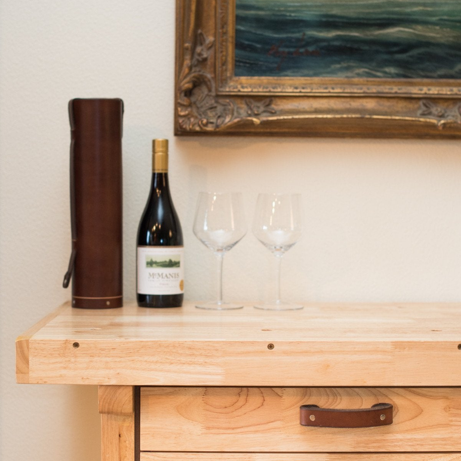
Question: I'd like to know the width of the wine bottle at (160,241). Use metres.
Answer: 0.08 meters.

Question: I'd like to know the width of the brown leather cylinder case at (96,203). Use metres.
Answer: 0.09 meters.

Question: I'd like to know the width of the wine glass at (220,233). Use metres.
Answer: 0.09 meters.

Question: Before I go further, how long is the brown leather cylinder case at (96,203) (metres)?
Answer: 0.37 meters.

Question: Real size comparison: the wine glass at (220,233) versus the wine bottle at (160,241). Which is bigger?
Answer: The wine bottle.

